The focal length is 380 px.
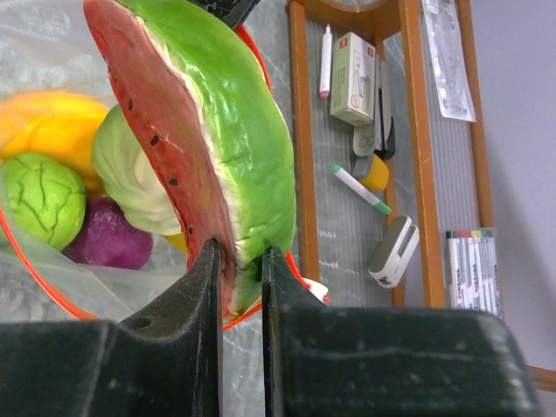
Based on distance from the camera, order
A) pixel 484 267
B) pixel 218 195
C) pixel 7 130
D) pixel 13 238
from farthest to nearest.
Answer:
1. pixel 484 267
2. pixel 7 130
3. pixel 13 238
4. pixel 218 195

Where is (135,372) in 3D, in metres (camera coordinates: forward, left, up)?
(0.044, 0.017, -0.019)

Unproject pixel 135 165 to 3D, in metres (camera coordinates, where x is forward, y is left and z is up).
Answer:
(0.230, 0.088, 0.026)

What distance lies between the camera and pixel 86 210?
0.273 metres

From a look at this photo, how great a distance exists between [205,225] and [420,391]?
4.76 inches

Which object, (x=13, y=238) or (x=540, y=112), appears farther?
(x=540, y=112)

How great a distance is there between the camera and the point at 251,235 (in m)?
0.130

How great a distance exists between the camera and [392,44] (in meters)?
0.650

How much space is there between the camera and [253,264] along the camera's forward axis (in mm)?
135

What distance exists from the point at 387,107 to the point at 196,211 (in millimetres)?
475

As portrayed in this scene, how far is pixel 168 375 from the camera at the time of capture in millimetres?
50

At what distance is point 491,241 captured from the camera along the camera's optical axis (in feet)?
1.434

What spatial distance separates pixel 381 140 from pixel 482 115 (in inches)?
5.02

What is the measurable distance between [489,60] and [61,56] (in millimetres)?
528

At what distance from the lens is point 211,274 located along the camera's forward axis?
0.108 m

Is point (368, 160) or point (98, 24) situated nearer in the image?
point (98, 24)

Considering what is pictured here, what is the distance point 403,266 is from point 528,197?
184 millimetres

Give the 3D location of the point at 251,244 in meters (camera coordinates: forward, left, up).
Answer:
(0.131, 0.009, -0.012)

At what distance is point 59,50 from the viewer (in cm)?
33.7

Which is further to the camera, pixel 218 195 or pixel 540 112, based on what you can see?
pixel 540 112

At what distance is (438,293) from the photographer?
1.242 ft

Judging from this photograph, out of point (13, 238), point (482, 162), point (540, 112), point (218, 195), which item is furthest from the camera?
point (540, 112)

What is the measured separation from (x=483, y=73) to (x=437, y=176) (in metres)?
0.224
